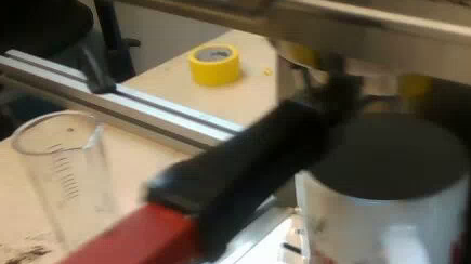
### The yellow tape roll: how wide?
5.8 centimeters.

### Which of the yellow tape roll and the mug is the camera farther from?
The yellow tape roll.

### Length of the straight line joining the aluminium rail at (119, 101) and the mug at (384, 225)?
44.2 centimeters.

